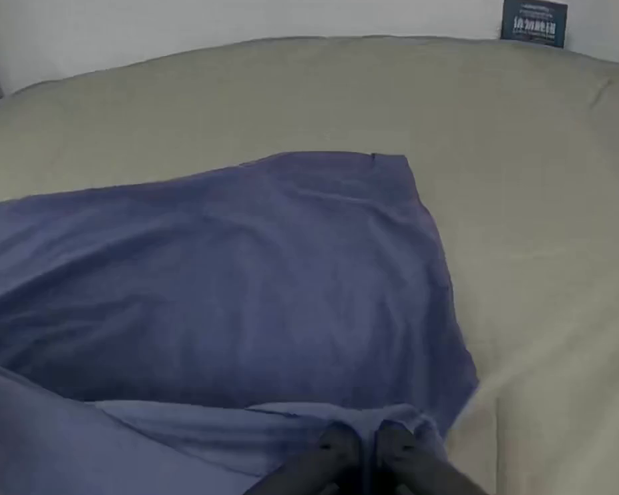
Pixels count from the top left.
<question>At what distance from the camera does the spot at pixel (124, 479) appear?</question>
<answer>6.8 in.</answer>
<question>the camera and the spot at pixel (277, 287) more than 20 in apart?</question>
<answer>No.</answer>
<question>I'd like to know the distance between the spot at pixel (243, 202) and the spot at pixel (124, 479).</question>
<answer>9.2 in.</answer>
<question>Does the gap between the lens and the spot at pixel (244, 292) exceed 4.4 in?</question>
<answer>Yes.</answer>
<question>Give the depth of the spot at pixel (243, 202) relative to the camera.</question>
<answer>13.0 in.</answer>
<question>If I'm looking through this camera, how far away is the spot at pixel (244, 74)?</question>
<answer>27.4 in.</answer>
